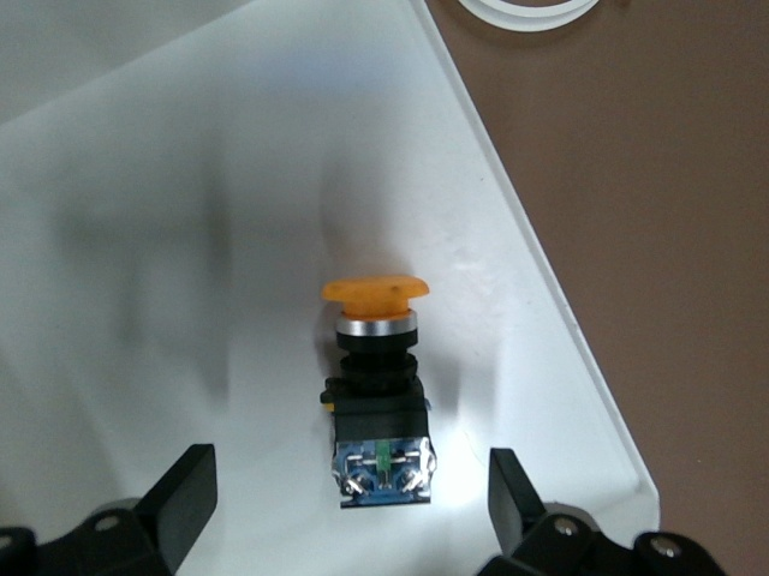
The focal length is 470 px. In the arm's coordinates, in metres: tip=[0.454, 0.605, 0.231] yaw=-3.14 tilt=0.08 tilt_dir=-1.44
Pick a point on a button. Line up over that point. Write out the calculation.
Button: at (375, 391)
Spot straight below the gripper: (356, 458)
Error right in the picture ≈ 0.007 m
Error up in the picture ≈ 0.023 m
Picture right, in the arm's axes = (cos(yaw), sin(yaw)) = (cos(-3.14), sin(-3.14)) = (-1.000, -0.002)
Picture up, in the arm's axes = (-sin(yaw), cos(yaw)) = (0.002, -1.000)
Move = error right × picture right + error up × picture up = 0.007 × (-1.000, -0.002) + 0.023 × (0.002, -1.000) = (-0.007, -0.023) m
Target = tip + move = (0.454, 0.605) + (-0.007, -0.023) = (0.447, 0.582) m
Length of the move = √((-0.007)² + (-0.023)²) = 0.024 m
Lined up already (within 0.02 m)? 0.024 ≥ 0.02, so no
